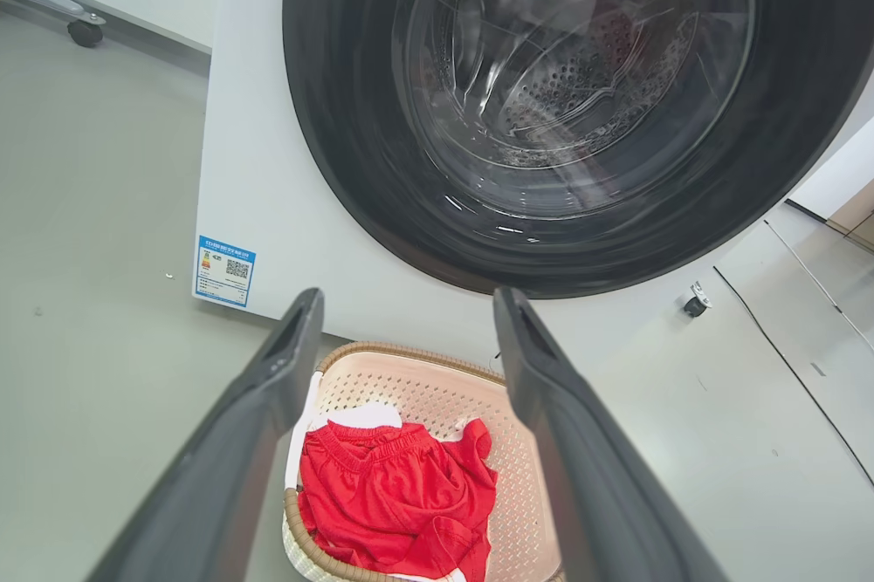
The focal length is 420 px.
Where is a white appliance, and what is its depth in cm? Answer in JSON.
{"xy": [572, 190], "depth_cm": 49.1}
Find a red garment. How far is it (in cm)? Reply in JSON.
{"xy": [397, 496], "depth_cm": 46.9}
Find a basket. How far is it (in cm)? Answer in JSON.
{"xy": [444, 391], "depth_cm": 54.2}
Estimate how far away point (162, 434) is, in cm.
46.9
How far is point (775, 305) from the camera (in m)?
1.548
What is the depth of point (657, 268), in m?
0.499
